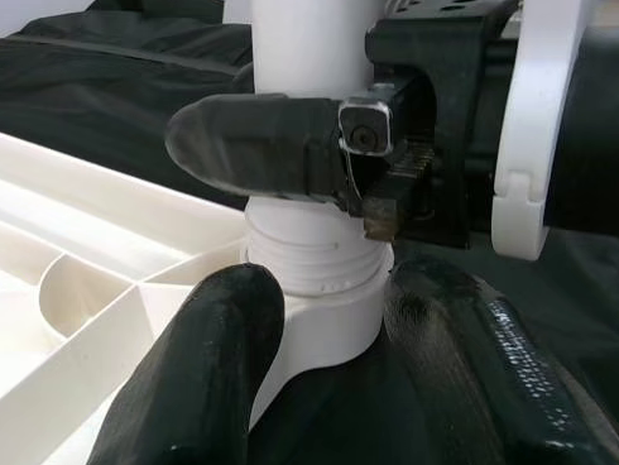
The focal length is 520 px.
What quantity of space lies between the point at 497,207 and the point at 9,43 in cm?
52.3

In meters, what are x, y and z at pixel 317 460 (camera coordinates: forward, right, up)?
(0.171, 0.003, -0.077)

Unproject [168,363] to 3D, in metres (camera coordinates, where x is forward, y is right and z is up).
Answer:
(0.064, -0.018, -0.017)

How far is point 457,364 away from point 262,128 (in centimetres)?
8.5

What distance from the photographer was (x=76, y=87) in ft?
1.364

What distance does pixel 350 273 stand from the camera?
17.7 cm

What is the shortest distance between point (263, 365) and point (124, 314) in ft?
0.307

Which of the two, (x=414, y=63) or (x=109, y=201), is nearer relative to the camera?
(x=414, y=63)

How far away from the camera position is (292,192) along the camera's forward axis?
0.139 m

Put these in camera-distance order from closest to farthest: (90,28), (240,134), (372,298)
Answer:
(240,134) < (372,298) < (90,28)

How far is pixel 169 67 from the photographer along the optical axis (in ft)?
1.513

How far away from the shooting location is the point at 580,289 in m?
0.242

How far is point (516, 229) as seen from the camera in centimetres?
11.2

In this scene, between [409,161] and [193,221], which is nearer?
[409,161]

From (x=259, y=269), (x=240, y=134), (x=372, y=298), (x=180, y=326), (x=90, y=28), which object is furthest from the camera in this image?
(x=90, y=28)

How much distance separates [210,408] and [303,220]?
0.103 metres

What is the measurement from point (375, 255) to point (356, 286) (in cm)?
1.3

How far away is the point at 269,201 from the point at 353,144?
0.048m

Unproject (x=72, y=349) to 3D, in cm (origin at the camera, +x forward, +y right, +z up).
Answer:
(14.5, -6.8, -3.4)

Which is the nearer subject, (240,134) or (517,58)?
(517,58)

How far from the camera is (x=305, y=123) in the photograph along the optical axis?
127 millimetres

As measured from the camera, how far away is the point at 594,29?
107 millimetres

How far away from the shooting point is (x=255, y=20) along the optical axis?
145mm
